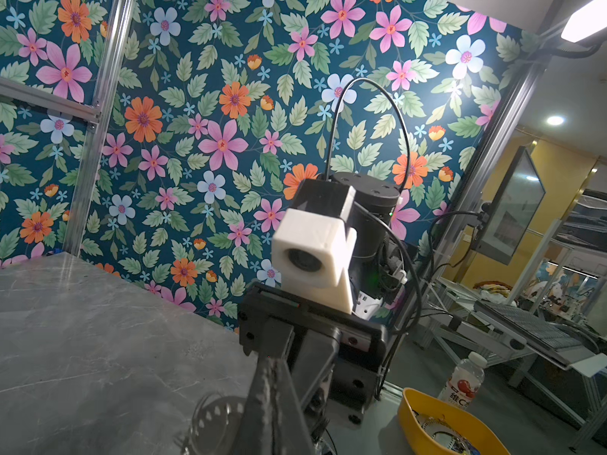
Q1. What distance separates the spot at column 257, row 245 from the camera?
A1. 75.3 centimeters.

Q2. Which is at less depth: the spot at column 419, row 28 or the spot at column 195, row 284?
A2. The spot at column 419, row 28.

Q3. How far is the spot at column 195, row 284 located from the spot at column 38, row 113?
A3. 56.1 centimeters.

